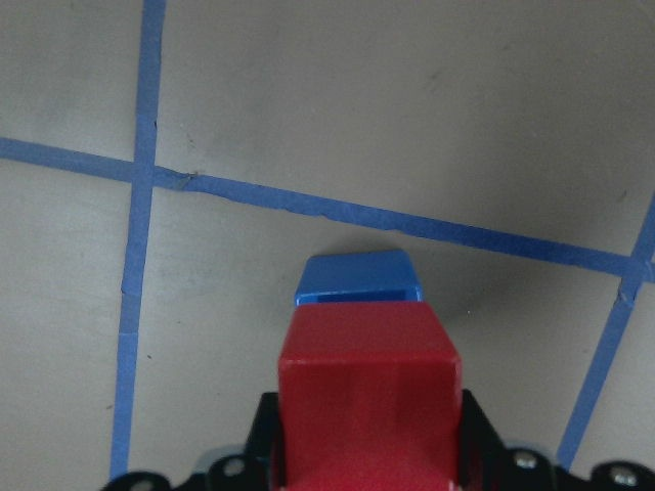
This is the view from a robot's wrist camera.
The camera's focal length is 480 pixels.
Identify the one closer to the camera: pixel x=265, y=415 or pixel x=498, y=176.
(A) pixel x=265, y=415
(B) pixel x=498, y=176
(A) pixel x=265, y=415
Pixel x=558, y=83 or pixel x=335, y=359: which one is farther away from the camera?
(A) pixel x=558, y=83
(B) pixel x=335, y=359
(A) pixel x=558, y=83
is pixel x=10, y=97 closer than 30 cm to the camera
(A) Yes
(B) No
(A) Yes
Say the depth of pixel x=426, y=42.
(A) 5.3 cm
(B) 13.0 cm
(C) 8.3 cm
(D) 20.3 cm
(D) 20.3 cm
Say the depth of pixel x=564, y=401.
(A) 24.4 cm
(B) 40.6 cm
(A) 24.4 cm
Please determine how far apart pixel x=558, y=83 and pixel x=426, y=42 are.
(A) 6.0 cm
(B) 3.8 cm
(A) 6.0 cm
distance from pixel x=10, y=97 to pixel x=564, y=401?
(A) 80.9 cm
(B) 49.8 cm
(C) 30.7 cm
(C) 30.7 cm
